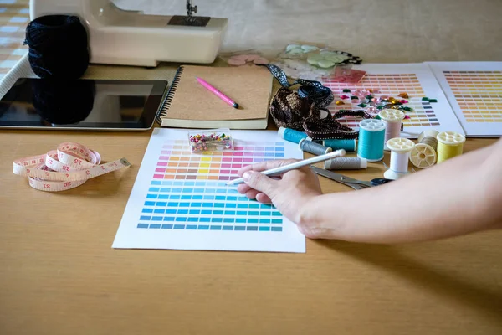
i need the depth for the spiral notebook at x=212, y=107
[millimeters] Approximately 1525 mm.
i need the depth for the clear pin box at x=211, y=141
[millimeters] Approximately 1449 mm.
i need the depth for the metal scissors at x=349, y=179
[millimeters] Approximately 1353 mm.
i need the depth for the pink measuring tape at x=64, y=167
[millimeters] Approximately 1374 mm.
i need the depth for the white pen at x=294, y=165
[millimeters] Approximately 1302 mm.
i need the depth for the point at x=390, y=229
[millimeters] Approximately 1125 mm.
